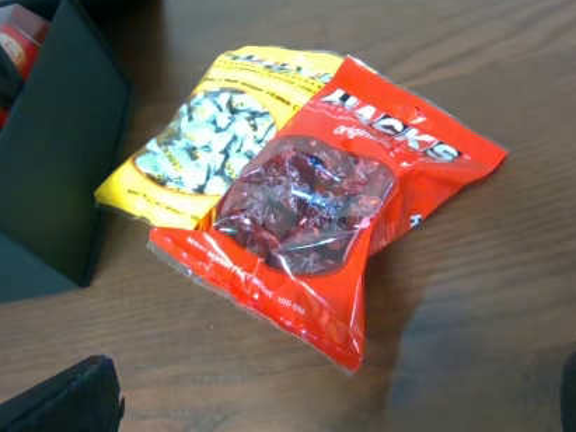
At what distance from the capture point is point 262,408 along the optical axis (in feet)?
0.646

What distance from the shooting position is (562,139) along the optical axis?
0.231m

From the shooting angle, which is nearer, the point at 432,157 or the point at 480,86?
the point at 432,157

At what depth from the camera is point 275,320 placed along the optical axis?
0.625ft

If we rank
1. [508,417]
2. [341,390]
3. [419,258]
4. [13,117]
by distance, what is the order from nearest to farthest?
[508,417] < [341,390] < [419,258] < [13,117]

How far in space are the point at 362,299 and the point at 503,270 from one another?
73mm

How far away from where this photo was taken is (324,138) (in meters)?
0.228

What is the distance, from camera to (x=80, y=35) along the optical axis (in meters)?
0.311

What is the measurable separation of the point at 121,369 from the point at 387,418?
130mm

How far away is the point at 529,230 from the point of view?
20.7cm

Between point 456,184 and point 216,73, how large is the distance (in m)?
0.176

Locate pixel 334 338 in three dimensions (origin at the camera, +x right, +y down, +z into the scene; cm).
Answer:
(1.9, 4.8, 17.8)

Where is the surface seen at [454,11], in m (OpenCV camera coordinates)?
(0.120, -0.146, 0.316)

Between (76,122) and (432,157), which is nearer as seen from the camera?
(432,157)

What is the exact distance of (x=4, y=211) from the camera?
0.222 metres

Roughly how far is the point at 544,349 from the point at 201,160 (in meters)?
0.199

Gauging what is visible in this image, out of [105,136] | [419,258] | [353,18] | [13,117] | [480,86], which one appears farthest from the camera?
[353,18]

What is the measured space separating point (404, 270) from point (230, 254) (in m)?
0.082

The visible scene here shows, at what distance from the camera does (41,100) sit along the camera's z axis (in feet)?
0.859

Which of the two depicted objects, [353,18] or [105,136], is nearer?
[105,136]

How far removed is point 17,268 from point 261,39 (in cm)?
23.3

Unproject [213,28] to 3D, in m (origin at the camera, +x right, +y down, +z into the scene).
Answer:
(-0.061, -0.156, 0.388)

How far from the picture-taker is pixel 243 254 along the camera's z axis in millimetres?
199
